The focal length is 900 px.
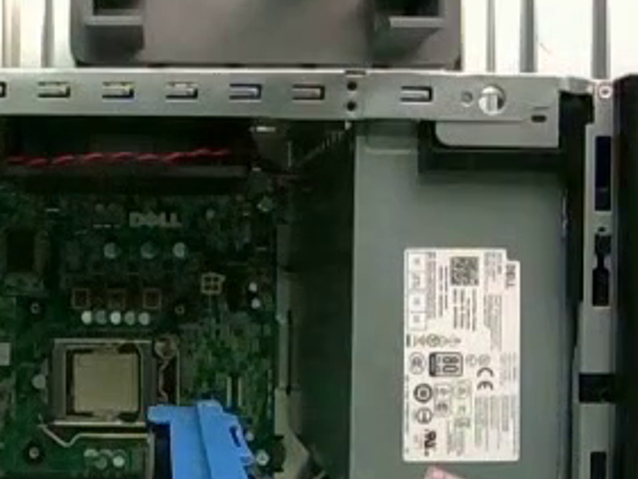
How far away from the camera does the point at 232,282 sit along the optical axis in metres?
0.47

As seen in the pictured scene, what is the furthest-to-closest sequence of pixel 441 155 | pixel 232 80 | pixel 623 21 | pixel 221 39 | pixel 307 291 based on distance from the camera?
pixel 623 21 > pixel 221 39 > pixel 307 291 > pixel 441 155 > pixel 232 80

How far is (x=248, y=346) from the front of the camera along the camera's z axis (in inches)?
18.35

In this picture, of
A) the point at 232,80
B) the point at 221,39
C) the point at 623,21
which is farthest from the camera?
the point at 623,21

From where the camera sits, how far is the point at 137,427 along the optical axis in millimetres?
450

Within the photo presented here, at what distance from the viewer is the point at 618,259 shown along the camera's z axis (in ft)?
1.11

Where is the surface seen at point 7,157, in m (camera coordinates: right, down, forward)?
(-0.112, -0.030, 0.312)

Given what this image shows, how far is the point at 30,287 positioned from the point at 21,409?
0.06 m

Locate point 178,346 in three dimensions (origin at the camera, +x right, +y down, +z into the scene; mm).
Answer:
(-73, 55, 457)

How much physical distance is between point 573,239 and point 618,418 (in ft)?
0.21

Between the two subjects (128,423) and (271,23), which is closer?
(128,423)

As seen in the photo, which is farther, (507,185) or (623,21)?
(623,21)

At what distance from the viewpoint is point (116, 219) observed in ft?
1.49

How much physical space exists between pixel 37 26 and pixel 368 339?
10.19 inches

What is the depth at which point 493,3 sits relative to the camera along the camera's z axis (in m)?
0.51

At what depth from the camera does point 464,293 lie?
1.113 ft

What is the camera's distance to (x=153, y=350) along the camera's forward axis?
45.3 centimetres

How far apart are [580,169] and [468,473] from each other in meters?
0.12

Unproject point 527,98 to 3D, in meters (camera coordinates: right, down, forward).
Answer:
(0.071, -0.049, 0.332)

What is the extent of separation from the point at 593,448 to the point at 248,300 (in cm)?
19.0

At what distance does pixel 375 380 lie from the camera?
333 millimetres

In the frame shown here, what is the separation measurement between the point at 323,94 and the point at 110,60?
0.19 m

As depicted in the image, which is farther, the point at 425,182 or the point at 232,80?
the point at 425,182
